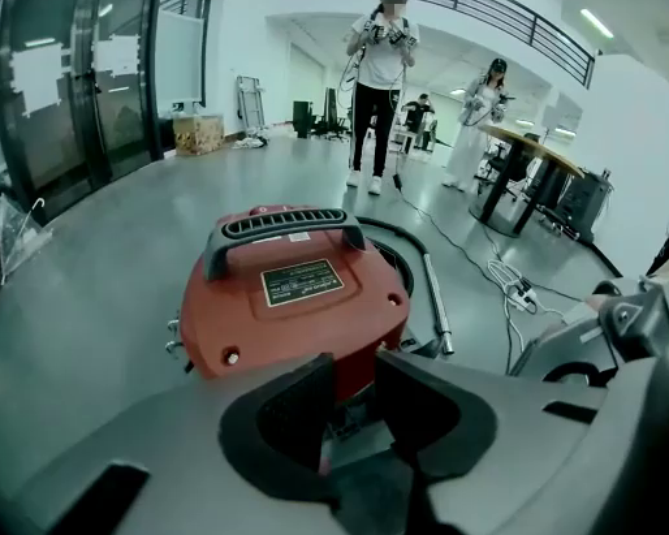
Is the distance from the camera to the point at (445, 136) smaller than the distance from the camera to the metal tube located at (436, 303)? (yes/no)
no
